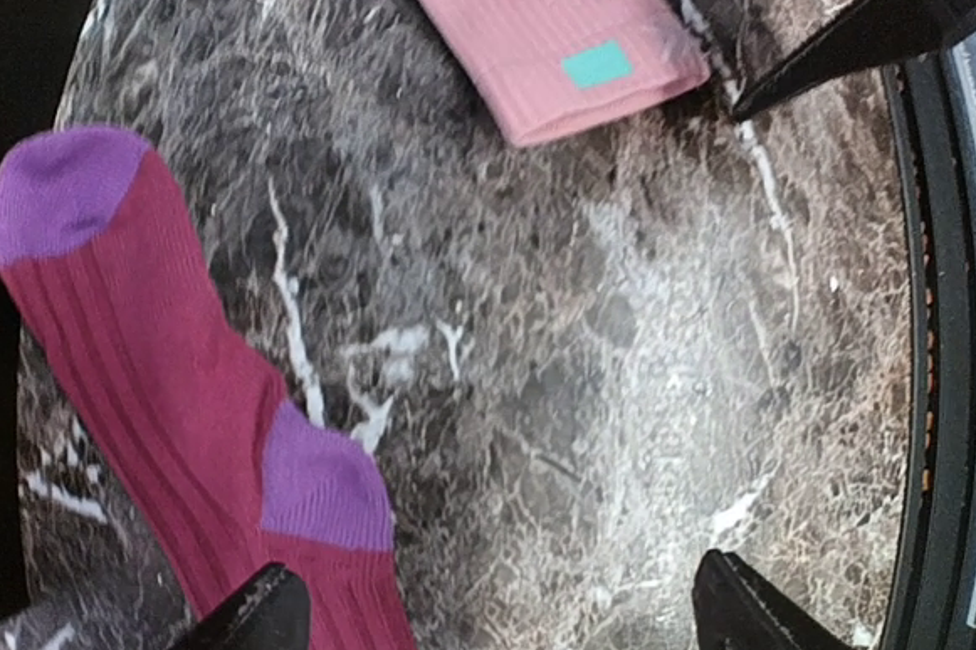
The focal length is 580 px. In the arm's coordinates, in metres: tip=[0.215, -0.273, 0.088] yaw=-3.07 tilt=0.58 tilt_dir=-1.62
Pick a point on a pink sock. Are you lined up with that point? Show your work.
Pink sock: pixel (561, 57)
Spot straight below the gripper: (482, 502)
Offset right in the image ≈ 0.027 m
Offset up in the image ≈ 0.141 m
Image right, in the arm's axes = (cos(yaw), sin(yaw)) = (cos(-3.07), sin(-3.07)) = (-0.997, -0.072)
Image up, in the arm's axes = (-sin(yaw), cos(yaw)) = (0.072, -0.997)
Move = offset right × image right + offset up × image up = 0.027 × (-0.997, -0.072) + 0.141 × (0.072, -0.997) = (-0.017, -0.143) m
New position = tip + move = (0.215, -0.273) + (-0.017, -0.143) = (0.198, -0.416) m
Distance to move = √((-0.017)² + (-0.143)²) = 0.144 m
Lined up (within 0.02 m)? 0.144 ≥ 0.02, so no
